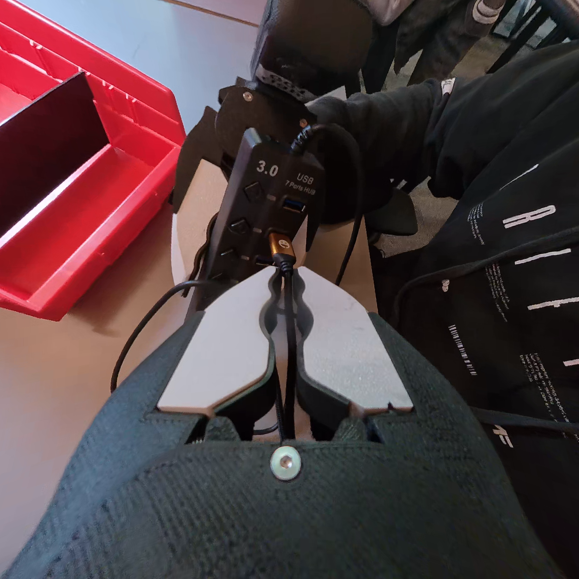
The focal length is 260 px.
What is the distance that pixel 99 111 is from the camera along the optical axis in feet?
0.867

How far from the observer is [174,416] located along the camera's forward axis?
62 millimetres

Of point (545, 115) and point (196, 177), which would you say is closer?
point (196, 177)

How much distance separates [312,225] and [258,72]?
0.324 feet

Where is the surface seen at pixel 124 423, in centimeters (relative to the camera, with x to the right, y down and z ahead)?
(-3.9, 3.1, 6.0)

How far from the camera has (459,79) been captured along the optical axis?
0.315 meters

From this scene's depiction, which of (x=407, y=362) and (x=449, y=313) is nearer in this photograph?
(x=407, y=362)

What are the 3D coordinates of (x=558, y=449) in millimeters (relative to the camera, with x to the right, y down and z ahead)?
(199, 118, 191)

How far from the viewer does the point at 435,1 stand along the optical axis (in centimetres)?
65.1

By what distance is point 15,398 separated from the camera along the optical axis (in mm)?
211

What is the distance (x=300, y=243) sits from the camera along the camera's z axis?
0.196 metres

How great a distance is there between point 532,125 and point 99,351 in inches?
18.19

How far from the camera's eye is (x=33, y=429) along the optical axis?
208mm

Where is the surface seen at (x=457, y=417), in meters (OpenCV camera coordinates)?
(0.041, 0.031, 0.062)

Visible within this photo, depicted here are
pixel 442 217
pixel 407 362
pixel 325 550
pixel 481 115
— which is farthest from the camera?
pixel 442 217

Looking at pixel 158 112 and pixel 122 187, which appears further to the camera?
pixel 122 187

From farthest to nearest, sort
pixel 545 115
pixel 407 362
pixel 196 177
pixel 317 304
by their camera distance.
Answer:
pixel 545 115 → pixel 196 177 → pixel 317 304 → pixel 407 362

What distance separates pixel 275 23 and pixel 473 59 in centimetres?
316.5

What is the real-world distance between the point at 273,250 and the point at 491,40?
364.6 centimetres

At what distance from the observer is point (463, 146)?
0.988 ft

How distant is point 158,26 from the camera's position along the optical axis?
1.250ft

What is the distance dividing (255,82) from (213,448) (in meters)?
0.204

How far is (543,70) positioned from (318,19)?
296 mm
